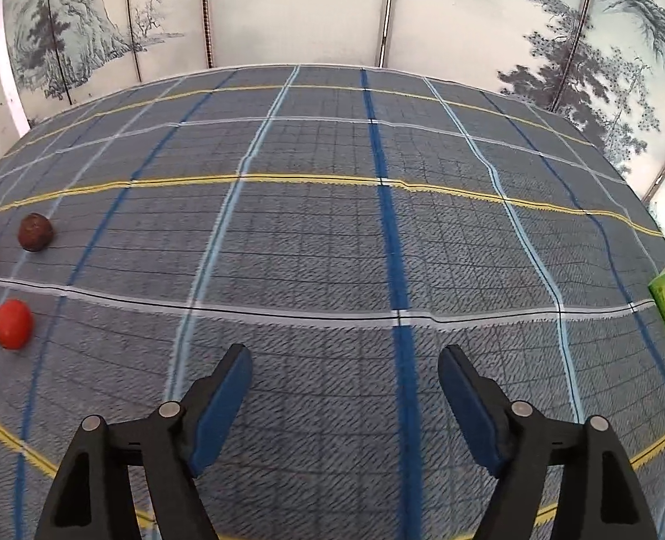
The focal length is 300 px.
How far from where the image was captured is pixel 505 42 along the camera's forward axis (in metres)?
0.49

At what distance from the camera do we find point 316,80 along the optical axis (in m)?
0.35

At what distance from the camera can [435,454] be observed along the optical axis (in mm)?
101

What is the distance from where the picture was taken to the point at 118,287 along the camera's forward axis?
0.15m

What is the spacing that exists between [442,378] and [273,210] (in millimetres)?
139

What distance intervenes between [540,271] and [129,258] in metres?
0.27

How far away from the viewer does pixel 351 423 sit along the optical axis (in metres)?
0.11

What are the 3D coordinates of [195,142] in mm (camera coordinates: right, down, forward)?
(-130, -119, 243)

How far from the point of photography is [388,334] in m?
0.14

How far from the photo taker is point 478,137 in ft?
0.90

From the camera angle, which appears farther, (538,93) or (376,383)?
(538,93)

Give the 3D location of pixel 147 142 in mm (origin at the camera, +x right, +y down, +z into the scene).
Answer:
(-197, -134, 251)

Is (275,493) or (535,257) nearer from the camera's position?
(275,493)

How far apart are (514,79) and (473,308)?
2.504 ft

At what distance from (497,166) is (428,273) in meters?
0.16

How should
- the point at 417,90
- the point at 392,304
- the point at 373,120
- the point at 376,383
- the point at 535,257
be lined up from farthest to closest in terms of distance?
the point at 417,90 > the point at 373,120 > the point at 535,257 > the point at 392,304 > the point at 376,383

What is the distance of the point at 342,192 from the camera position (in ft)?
0.65

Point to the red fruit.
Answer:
(13, 324)
